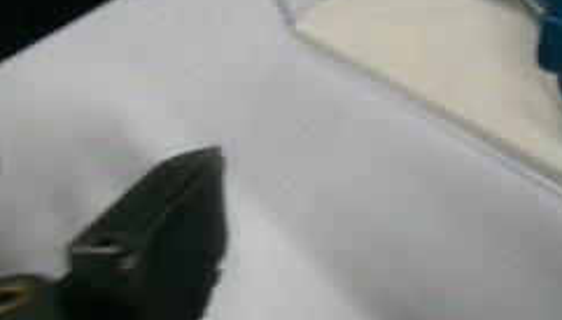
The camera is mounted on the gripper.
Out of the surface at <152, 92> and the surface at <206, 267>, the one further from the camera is the surface at <152, 92>.
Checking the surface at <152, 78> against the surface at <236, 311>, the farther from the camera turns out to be the surface at <152, 78>.
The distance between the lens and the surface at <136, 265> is 68 millimetres.
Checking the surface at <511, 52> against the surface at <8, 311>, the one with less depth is the surface at <8, 311>.
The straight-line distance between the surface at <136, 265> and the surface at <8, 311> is 15 millimetres.
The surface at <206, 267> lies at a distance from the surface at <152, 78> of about 283 millimetres.
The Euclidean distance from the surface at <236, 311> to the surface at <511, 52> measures 168 millimetres.
